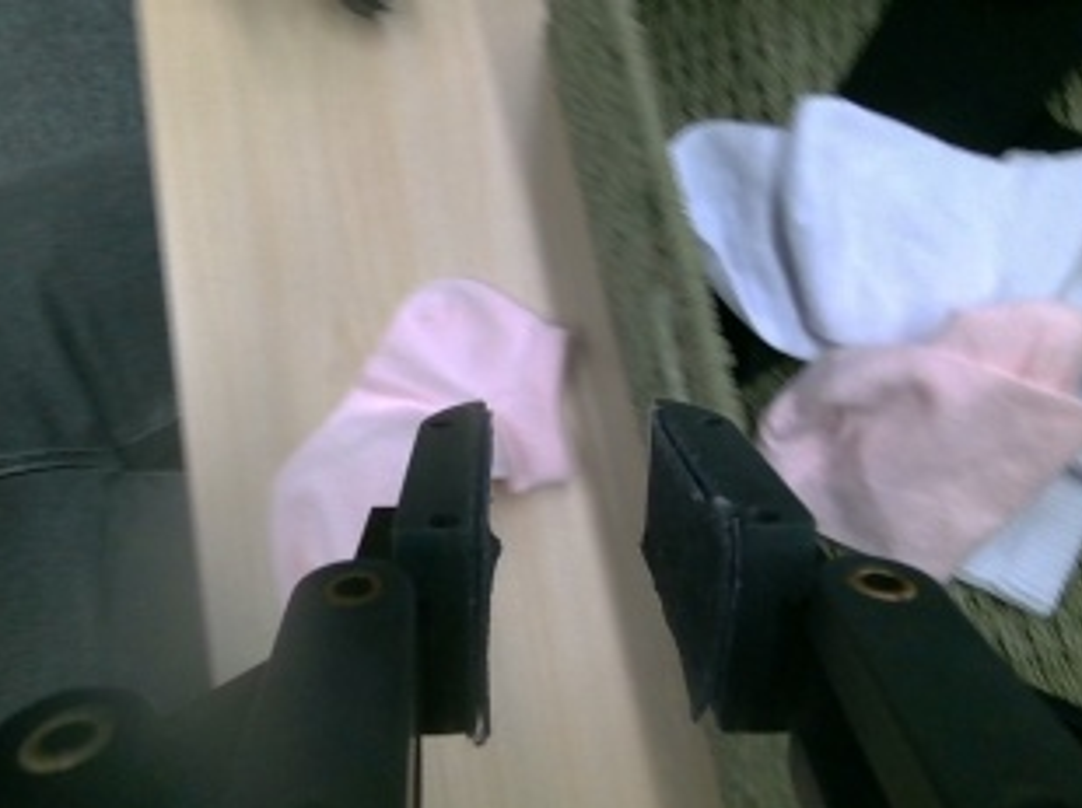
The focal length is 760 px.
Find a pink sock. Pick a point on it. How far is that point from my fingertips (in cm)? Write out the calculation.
Where the fingertips would meet: pixel (563, 463), depth ≈ 11.2 cm
Pink sock: pixel (470, 348), depth ≈ 30.9 cm
Forward = object depth - fingertip depth = 30.9 - 11.2 = 19.7 cm
Right of the fingertips ≈ -2.2 cm
Down from the fingertips ≈ -3.5 cm
Straight-line distance = √(forward² + right² + down²) = √(19.7² + (-2.2)² + (-3.5)²) = 20.1 cm
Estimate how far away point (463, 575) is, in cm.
7.3
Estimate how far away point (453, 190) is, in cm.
32.2
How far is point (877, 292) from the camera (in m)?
0.269
